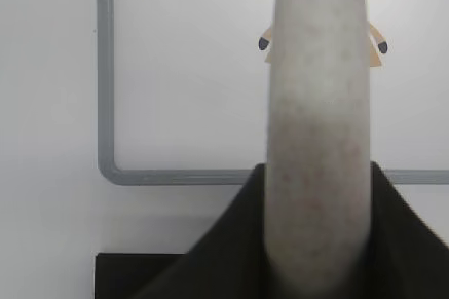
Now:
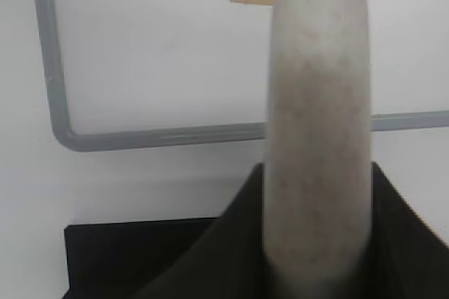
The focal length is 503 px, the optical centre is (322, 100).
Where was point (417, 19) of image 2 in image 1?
[424, 88]
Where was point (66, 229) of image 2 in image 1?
[97, 256]
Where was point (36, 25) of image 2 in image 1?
[95, 72]
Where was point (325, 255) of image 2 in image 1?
moved
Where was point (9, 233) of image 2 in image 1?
[44, 257]
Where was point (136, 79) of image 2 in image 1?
[176, 124]
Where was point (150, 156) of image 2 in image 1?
[180, 194]
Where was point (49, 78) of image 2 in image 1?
[101, 119]
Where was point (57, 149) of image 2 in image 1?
[98, 182]
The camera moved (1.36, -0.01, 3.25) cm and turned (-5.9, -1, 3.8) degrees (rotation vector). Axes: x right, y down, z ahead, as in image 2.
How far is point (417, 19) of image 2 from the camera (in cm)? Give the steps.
Same point in image 1: (424, 88)
Lens distortion: small
Corrected for the turn = (424, 88) rotated by (5.9, 1, -3.8) degrees = (431, 29)
Parallax in x = 431 - 417 = 14 px
Pixels from centre = 431 - 322 = 109 px
Depth = (focal length · move right - pixels from centre · move ahead) / parallax = (503 · 1.36 - 109 · 3.25) / 14 = (684.08 - 354.25) / 14 = 329.83 / 14 = 23.6 cm
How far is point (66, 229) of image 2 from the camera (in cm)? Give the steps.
Same point in image 1: (97, 256)
Lens distortion: small
Corrected for the turn = (97, 256) rotated by (5.9, 1, -3.8) degrees = (122, 214)
Parallax in x = 122 - 66 = 56 px
Pixels from centre = 122 - 322 = -200 px
Depth = (focal length · move right - pixels from centre · move ahead) / parallax = (503 · 1.36 - (-200) · 3.25) / 56 = (684.08 - (-650)) / 56 = 1334.08 / 56 = 23.8 cm
